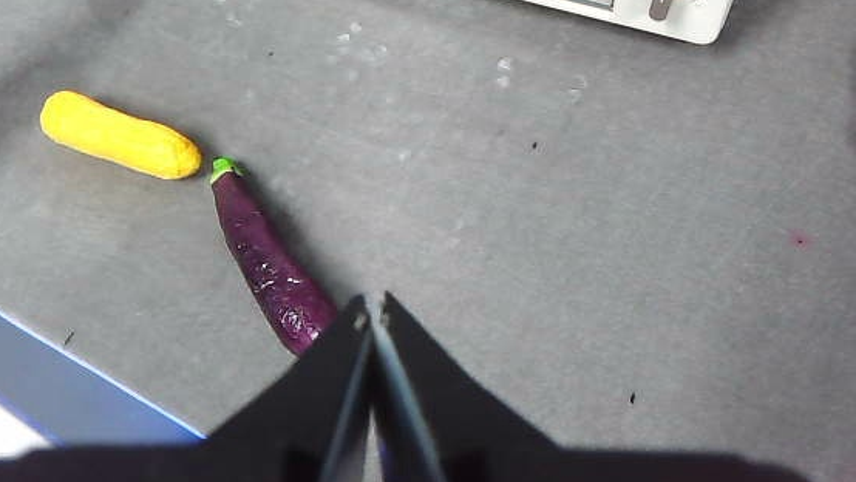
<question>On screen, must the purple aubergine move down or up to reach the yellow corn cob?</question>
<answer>up</answer>
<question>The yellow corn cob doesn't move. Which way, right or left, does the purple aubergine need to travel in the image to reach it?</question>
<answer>left</answer>
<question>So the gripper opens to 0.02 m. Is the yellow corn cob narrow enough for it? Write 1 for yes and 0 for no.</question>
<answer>0</answer>
